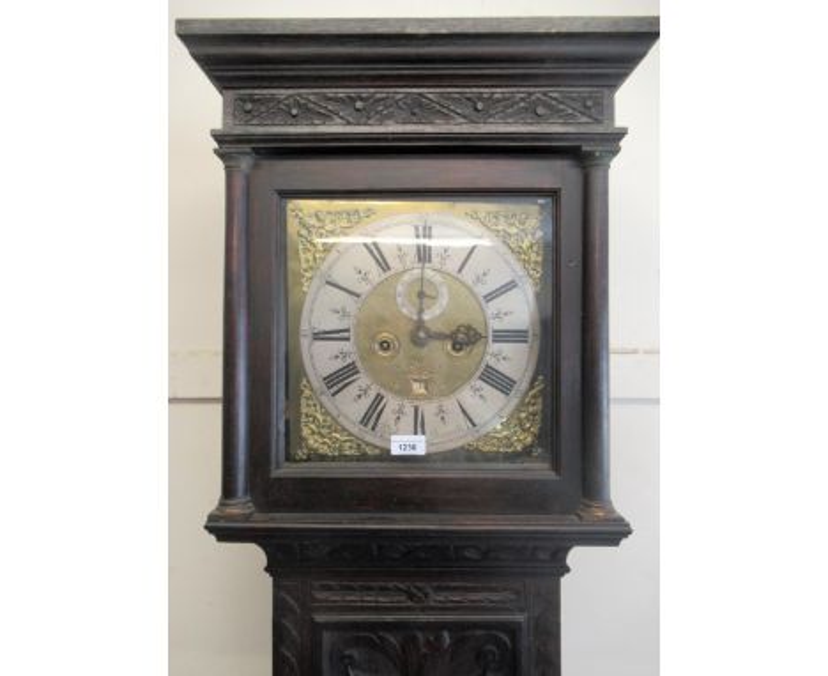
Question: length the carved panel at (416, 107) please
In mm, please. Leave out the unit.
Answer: 418

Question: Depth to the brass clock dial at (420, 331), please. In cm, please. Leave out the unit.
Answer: 82.7

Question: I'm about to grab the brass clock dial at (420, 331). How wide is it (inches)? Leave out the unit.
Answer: 10.7

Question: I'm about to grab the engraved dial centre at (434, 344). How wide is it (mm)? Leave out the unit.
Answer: 153

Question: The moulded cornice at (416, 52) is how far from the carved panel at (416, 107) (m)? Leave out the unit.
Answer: 0.058

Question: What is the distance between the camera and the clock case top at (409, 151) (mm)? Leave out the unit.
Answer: 823

